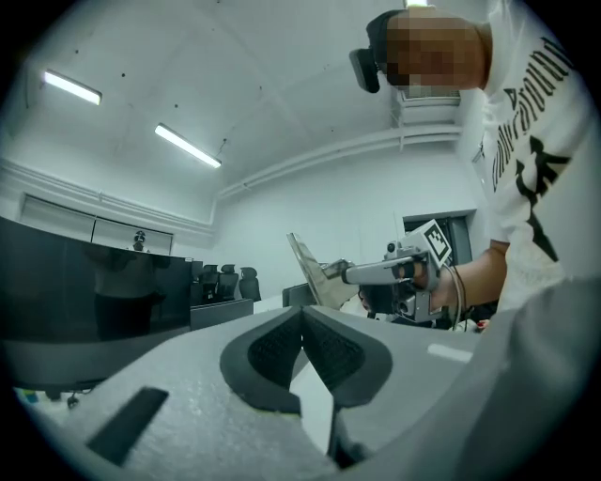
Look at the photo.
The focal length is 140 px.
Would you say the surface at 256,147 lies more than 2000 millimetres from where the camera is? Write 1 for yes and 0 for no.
1
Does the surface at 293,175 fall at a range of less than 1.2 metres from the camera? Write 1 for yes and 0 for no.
0
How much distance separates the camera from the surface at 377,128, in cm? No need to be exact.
199 centimetres
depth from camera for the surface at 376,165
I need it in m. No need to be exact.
2.03 metres
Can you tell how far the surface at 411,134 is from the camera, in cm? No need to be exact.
140 centimetres
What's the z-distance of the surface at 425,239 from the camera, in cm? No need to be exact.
18 centimetres
